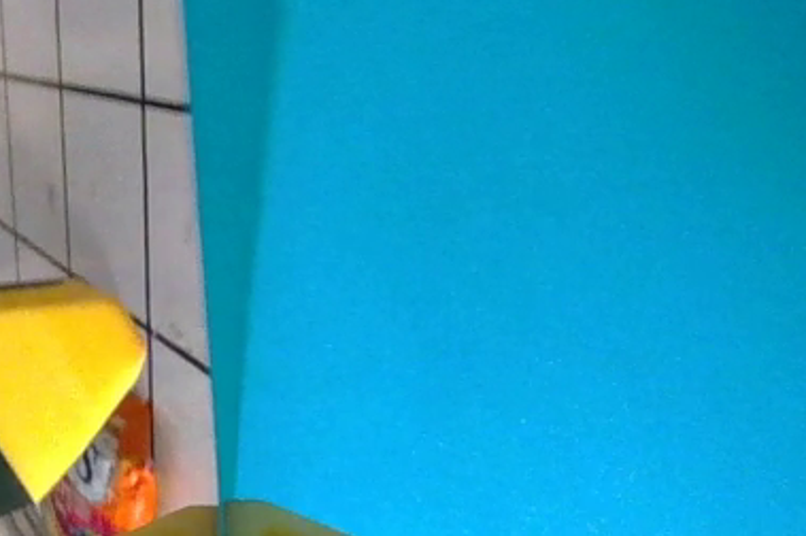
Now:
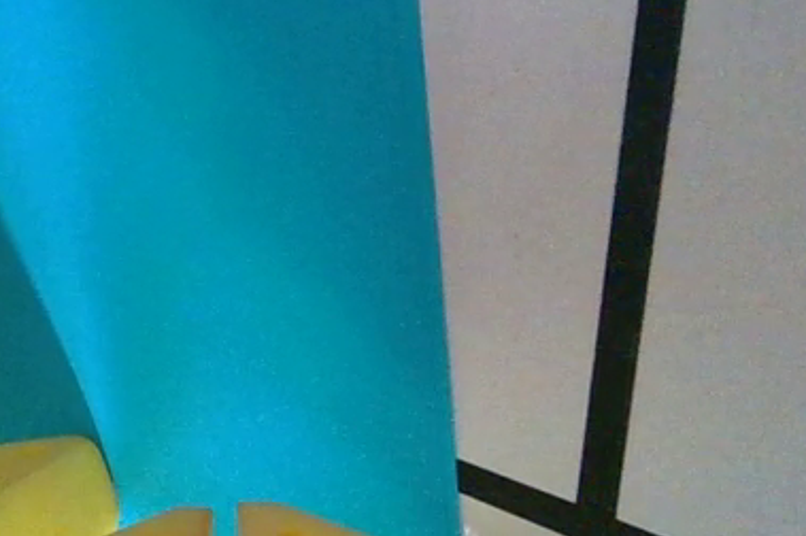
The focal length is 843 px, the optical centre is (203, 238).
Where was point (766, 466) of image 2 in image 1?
out of view
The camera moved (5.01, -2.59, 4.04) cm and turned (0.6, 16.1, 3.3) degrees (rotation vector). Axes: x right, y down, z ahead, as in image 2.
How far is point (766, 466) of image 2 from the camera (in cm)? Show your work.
Match in image 1: out of view, so can't triangulate
Estimated depth ≈ 7.2 cm
